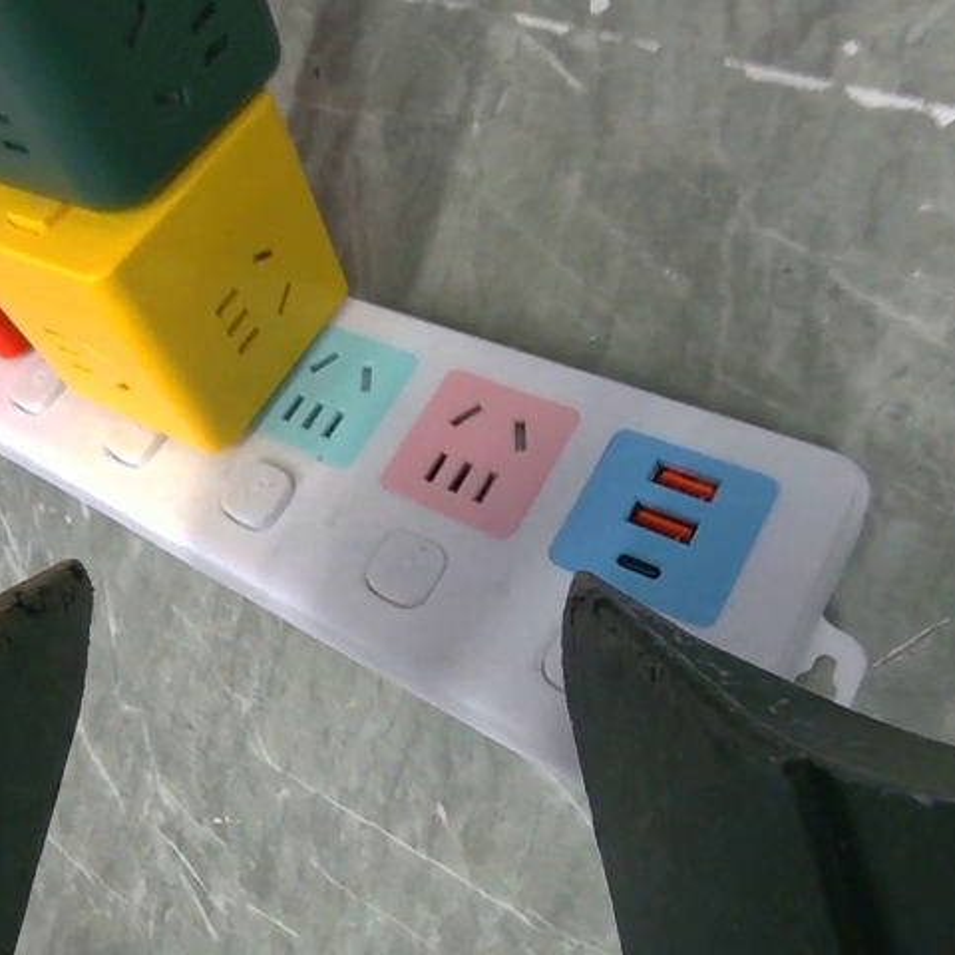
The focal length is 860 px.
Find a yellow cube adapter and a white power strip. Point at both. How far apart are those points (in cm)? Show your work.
Yellow cube adapter: pixel (174, 297), depth ≈ 17.4 cm
White power strip: pixel (418, 587), depth ≈ 17.8 cm
Offset across the image ≈ 7.7 cm
Depth offset = 17.8 - 17.4 = 0.4 cm
Straight-line distance = sqrt(offset across the image^2 + depth offset^2) = sqrt(7.7^2 + 0.4^2) = 7.7 cm
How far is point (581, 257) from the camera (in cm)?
21.6
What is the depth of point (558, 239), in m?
0.219
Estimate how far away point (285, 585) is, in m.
0.188
